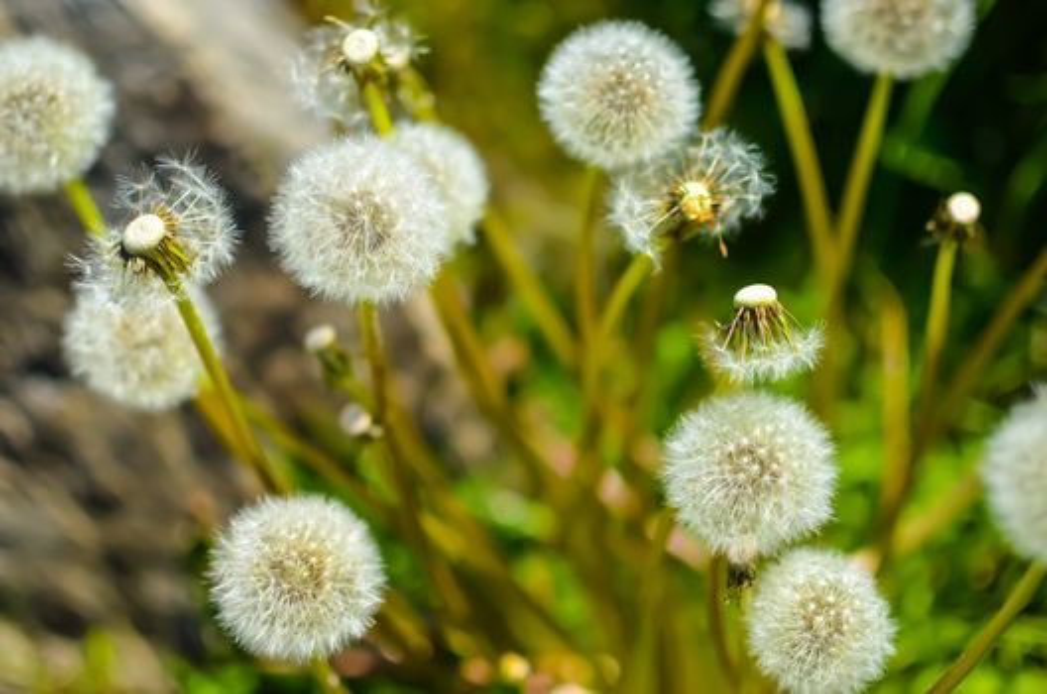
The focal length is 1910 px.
[request] Any idea how wide the dandelion seed located at 296,578 is?
[reply] 3.9 centimeters
[request] Tell me if the white fluffy seed head located at 359,223 is wider than 2 centimeters.
[reply] yes
[request] Estimate depth: the white fluffy seed head located at 359,223.
[reply] 44.3 centimeters
[request] Not the pixel distance, the real one: how far is the white fluffy seed head located at 359,223 from the dandelion seed located at 296,578?
[reply] 8.3 centimeters
[request] Tell which is farther away: the dandelion seed located at 296,578 or the curved stem located at 804,159.
[reply] the curved stem
[request] How wide should I open the fingers to get around the green stem located at 401,468?
[reply] 0.3 centimeters
[request] What's the depth of the green stem located at 401,468 in this frame?
[reply] 49.8 centimeters
